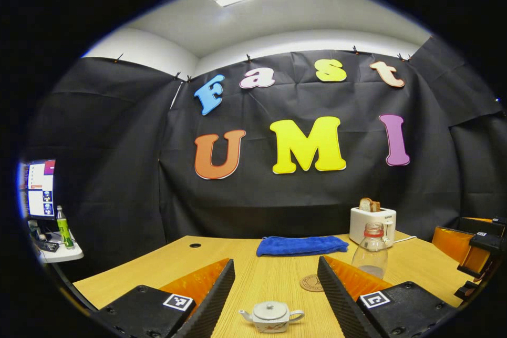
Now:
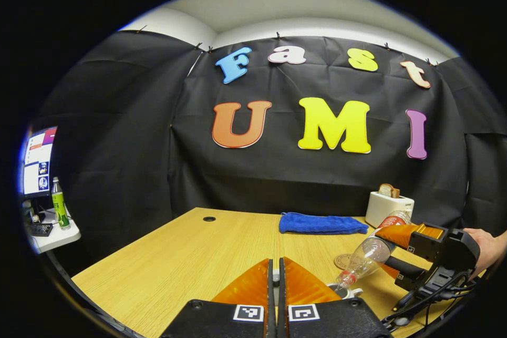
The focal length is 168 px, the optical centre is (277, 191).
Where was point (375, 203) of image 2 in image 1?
[356, 219]
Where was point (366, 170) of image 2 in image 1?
[343, 187]
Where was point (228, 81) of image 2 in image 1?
[205, 112]
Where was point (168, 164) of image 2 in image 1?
[160, 196]
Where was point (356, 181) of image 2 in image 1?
[334, 200]
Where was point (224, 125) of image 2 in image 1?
[204, 157]
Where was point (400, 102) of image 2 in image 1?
[373, 109]
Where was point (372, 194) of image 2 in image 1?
[352, 210]
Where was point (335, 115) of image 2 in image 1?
[306, 135]
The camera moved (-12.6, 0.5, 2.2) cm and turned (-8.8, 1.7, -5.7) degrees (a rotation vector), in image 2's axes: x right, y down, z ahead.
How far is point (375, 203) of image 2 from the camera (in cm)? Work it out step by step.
Match in image 1: (356, 219)
Lens distortion: too large to triangulate
Depth: about 63.8 cm
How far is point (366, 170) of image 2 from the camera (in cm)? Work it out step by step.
Match in image 1: (343, 187)
Lens distortion: too large to triangulate
Depth: about 71.1 cm
